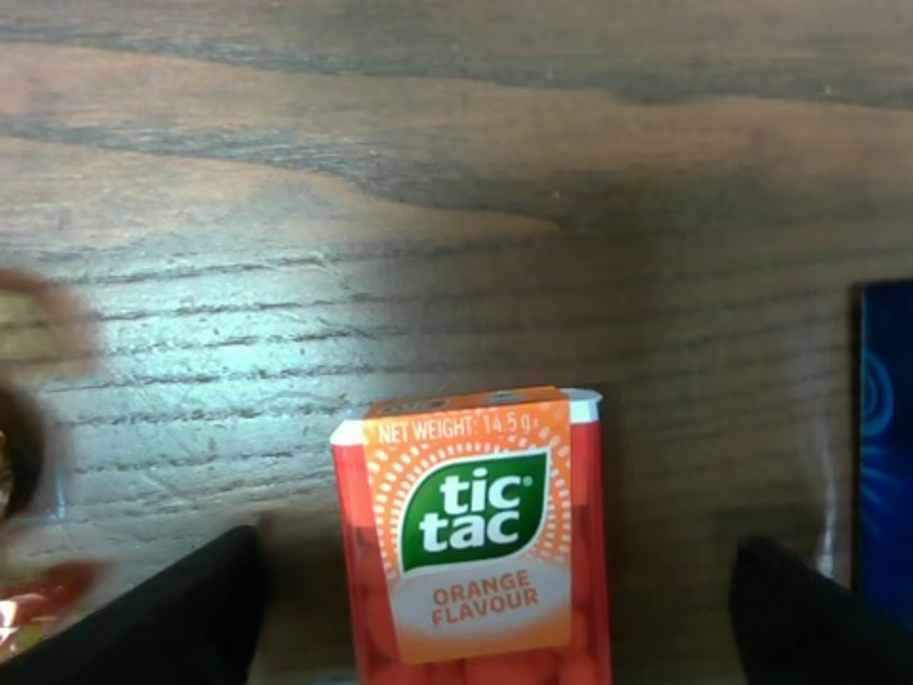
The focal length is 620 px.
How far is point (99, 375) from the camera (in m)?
0.10
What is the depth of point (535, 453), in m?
0.09
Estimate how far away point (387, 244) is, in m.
0.10
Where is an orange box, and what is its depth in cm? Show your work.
Position in the image: (470, 503)
Endpoints: (345, 544), (601, 535)
Size in pixels = √((601 - 345)² + (544 - 535)²) = 256 px
Real size ≈ 3.6 cm
Distance from the camera = focal length × real size / size in pixels = 620 × 3.6 / 256 = 8.7 cm
